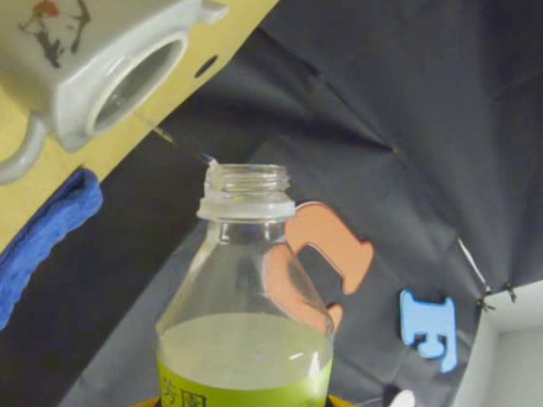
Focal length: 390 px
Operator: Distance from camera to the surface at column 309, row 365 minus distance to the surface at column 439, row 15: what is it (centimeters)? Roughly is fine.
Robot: -63
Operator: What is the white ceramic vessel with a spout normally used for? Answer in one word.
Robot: Pouring
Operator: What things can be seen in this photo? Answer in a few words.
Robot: Bottle, white ceramic pot, blue cloth, foam letters
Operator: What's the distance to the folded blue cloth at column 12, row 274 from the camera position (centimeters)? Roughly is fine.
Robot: 35
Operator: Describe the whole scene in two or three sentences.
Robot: An open clear plastic bottle with a green label and pale liquid inside stands in the foreground, seen close up. A white ceramic pot with a painted design and a rolled or folded blue cloth are on a yellow surface to the left. Behind the bottle is a dark sheet with an orange letter shape and a light blue letter shape on it.
